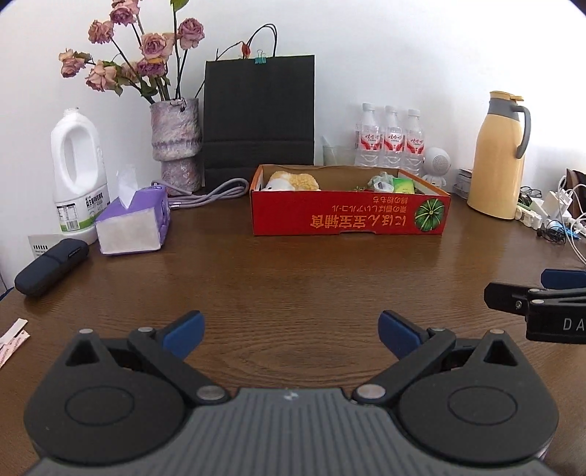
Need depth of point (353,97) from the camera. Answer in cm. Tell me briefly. Point (353,97) appears at a camera distance of 62.1 cm.
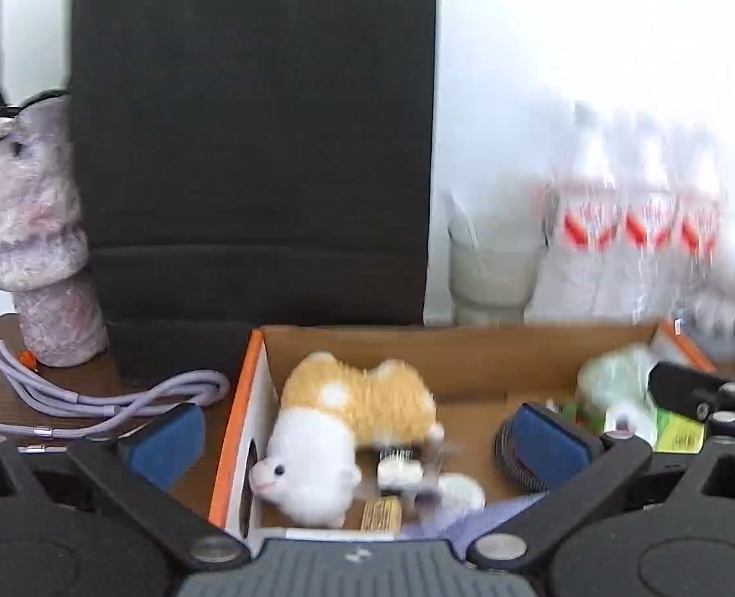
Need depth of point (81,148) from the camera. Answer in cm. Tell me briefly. Point (81,148) appears at a camera distance of 28.8 cm.
